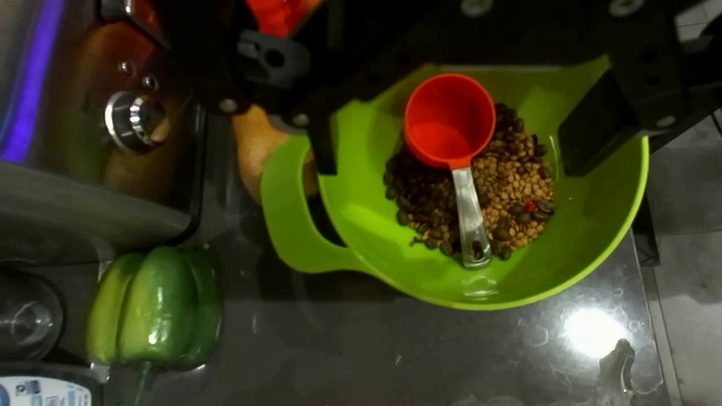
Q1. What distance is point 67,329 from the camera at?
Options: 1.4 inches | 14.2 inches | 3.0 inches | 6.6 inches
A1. 14.2 inches

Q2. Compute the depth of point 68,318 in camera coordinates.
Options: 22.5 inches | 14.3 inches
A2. 14.3 inches

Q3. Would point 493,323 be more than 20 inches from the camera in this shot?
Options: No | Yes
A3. No

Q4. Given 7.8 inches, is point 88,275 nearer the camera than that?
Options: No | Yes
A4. No

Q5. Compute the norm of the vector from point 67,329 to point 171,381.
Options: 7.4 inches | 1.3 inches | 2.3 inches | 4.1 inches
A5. 4.1 inches

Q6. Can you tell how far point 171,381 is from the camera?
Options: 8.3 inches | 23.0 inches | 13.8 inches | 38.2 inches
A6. 13.8 inches

